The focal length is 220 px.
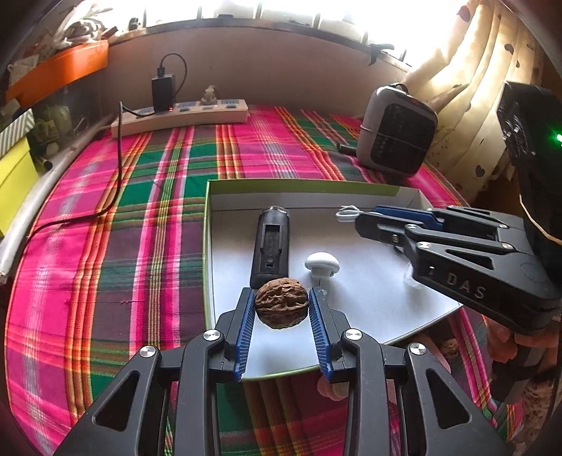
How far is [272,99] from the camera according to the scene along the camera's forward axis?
0.452 metres

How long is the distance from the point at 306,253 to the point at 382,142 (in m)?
0.205

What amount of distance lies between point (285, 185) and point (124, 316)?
0.553 feet

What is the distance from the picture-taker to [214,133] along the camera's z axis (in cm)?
29.6

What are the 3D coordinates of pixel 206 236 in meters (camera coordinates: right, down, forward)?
(-0.048, -0.001, 0.134)

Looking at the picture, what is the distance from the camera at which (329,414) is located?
0.103 m

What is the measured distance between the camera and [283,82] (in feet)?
1.384

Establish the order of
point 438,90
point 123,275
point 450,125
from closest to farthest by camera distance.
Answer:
1. point 123,275
2. point 438,90
3. point 450,125

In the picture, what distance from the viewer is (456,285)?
0.071 meters

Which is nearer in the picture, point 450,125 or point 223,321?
point 223,321

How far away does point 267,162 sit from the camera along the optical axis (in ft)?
0.848

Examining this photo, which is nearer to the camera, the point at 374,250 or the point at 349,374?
the point at 349,374

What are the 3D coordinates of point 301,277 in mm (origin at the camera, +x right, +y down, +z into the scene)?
(15, 30, 163)

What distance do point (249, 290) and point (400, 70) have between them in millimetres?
686

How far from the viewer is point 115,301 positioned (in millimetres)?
123

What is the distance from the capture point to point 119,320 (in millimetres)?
115

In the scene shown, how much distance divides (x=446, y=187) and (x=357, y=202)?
305mm

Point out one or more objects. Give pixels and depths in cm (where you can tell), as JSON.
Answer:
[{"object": "power strip", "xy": [183, 116], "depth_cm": 29.4}, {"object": "white knob", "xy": [322, 264], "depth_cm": 14.7}, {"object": "brown walnut", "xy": [282, 302], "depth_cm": 10.9}, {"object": "cable", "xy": [348, 213]}, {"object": "white box lid", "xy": [369, 302], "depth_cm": 15.8}, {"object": "grey heater", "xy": [397, 133], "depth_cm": 24.5}]
